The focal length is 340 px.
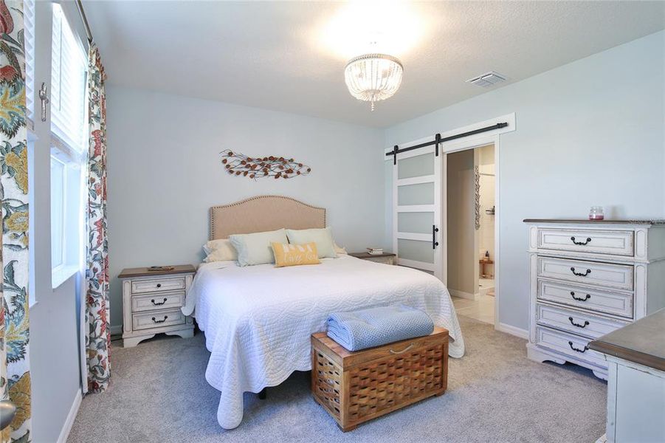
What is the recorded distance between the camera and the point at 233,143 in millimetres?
3932

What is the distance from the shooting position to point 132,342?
3057 mm

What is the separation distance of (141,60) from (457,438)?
3523mm

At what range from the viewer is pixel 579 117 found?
287 centimetres

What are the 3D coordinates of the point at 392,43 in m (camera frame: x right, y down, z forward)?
(0.45, -1.33, 2.54)

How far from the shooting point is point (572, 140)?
115 inches

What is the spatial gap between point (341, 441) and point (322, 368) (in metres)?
0.40

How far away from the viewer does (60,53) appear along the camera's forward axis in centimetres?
199

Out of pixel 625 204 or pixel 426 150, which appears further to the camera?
pixel 426 150

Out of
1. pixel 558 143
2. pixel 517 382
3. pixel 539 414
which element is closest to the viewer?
pixel 539 414

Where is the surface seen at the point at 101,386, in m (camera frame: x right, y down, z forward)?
(-1.52, 1.09, 2.24)

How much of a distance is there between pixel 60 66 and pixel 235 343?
75.6 inches

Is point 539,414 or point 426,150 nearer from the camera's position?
point 539,414

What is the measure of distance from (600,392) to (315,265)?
2318 mm

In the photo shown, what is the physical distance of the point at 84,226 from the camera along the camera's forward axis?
227cm

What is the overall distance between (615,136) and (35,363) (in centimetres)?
383

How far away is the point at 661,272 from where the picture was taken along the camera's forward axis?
2297 mm

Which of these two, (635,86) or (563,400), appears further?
(635,86)

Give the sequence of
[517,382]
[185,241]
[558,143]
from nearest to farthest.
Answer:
[517,382]
[558,143]
[185,241]

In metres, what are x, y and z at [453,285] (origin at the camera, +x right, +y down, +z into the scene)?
(1.81, 0.96, 5.08)

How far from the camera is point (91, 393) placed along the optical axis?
222 cm

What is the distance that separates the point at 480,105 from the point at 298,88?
194 cm

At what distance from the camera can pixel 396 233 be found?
4.86 m
